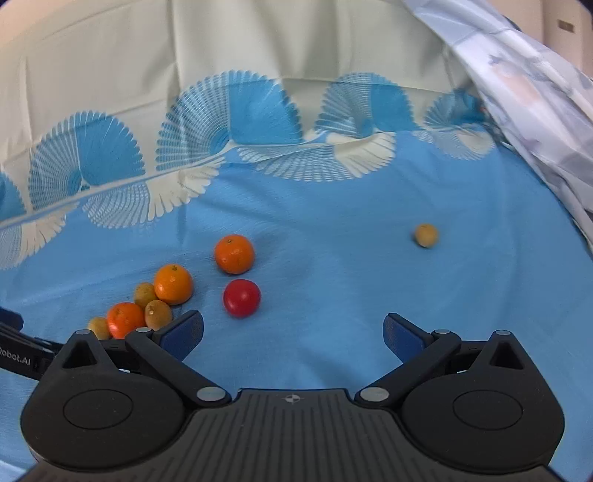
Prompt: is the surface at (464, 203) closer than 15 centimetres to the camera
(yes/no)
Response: no

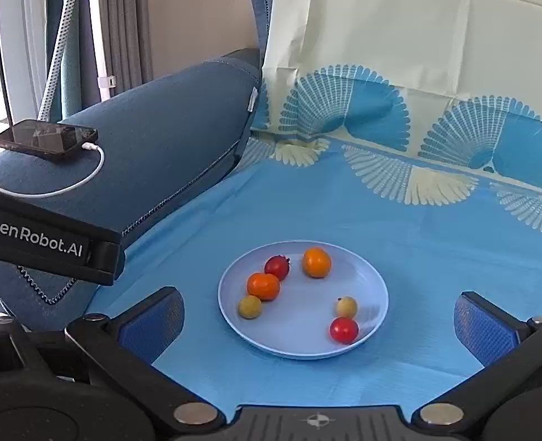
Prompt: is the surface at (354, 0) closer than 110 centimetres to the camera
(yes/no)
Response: yes

